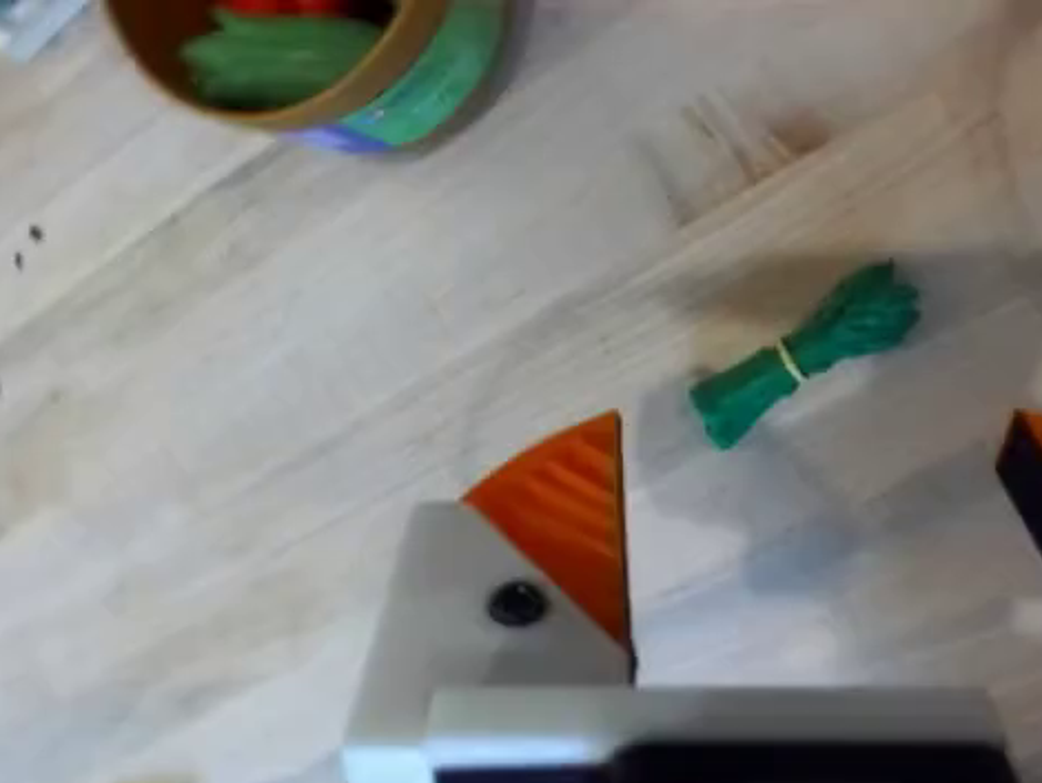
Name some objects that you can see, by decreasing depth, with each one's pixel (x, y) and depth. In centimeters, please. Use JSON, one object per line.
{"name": "green toy vegetable", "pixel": [249, 63], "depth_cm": 30.7}
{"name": "green toy vegetable", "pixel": [872, 309], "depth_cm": 30.7}

